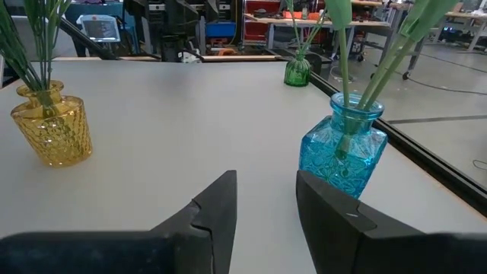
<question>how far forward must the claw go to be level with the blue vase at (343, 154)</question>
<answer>Estimated 9.9 centimeters.</answer>
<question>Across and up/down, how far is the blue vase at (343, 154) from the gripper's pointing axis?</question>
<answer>You'd move 7.5 centimeters right and 3.2 centimeters down.</answer>
